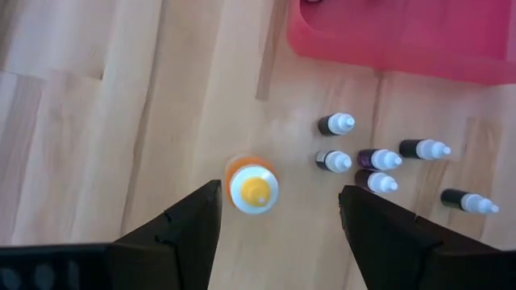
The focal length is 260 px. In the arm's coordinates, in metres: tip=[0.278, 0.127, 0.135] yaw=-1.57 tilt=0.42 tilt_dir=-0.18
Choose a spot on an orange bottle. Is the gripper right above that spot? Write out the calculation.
Orange bottle: at (253, 185)
Where the gripper would land: (274, 186)
Error right in the picture ≈ -0.012 m
Error up in the picture ≈ 0.000 m
Picture right, in the arm's axes = (cos(yaw), sin(yaw)) = (cos(-1.57), sin(-1.57)) = (0.001, -1.000)
Picture up, in the arm's axes = (-sin(yaw), cos(yaw)) = (1.000, 0.001)
Move = error right × picture right + error up × picture up = -0.012 × (0.001, -1.000) + 0.000 × (1.000, 0.001) = (0.000, 0.012) m
Target = tip + move = (0.278, 0.127) + (0.000, 0.012) = (0.278, 0.139) m
Length of the move = √(0.000² + 0.012²) = 0.012 m
Lined up (within 0.02 m)? 0.012 < 0.02, so yes
